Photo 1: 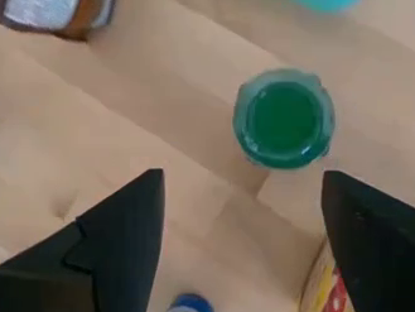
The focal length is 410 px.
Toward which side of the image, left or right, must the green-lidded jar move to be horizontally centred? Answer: left
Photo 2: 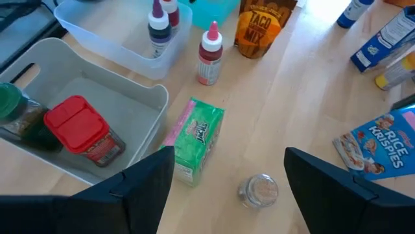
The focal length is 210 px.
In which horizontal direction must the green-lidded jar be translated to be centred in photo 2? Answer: right
